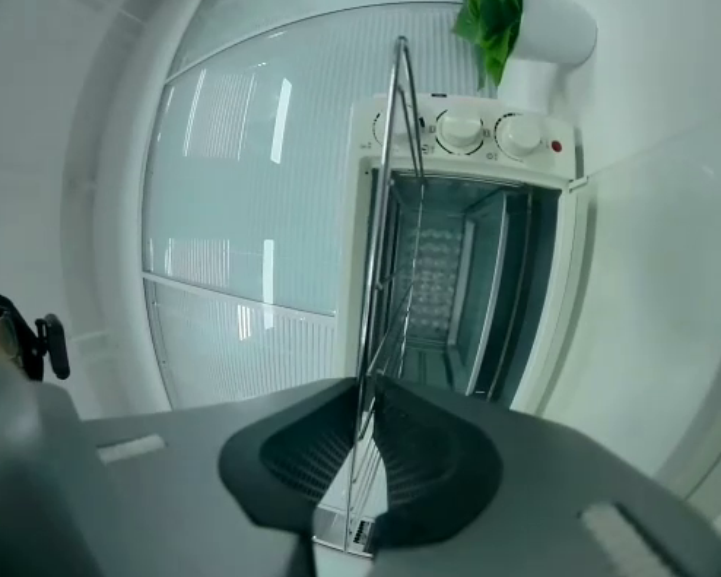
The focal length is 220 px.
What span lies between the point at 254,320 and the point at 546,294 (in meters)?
0.795

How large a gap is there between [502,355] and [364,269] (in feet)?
0.746

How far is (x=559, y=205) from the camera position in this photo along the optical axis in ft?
0.568

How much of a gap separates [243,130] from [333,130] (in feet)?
1.139

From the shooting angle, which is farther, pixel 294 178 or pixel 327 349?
pixel 327 349

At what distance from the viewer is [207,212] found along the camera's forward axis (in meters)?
0.696

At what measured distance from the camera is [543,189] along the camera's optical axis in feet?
0.591

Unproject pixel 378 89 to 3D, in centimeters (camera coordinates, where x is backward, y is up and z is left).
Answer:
(-46.8, 54.2, -4.7)

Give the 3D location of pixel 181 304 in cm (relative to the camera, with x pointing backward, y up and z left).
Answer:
(-85.3, -8.6, 81.3)

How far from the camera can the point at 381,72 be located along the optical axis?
45.3 cm

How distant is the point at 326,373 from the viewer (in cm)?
70.4

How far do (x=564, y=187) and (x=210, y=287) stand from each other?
99.2 centimetres

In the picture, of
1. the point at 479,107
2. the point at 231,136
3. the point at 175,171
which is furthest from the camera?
the point at 175,171

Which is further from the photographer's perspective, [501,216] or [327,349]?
[327,349]

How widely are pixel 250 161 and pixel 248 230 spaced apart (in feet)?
0.748

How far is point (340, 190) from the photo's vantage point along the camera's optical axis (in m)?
0.560

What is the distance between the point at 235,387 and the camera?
0.862m

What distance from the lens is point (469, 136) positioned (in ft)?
0.530

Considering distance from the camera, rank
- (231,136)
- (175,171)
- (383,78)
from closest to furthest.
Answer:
1. (383,78)
2. (231,136)
3. (175,171)

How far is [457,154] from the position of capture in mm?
182

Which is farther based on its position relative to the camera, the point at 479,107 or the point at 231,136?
the point at 231,136

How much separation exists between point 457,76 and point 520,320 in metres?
0.625

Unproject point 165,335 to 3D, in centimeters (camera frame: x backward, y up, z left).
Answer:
(-96.1, -26.8, 104.3)
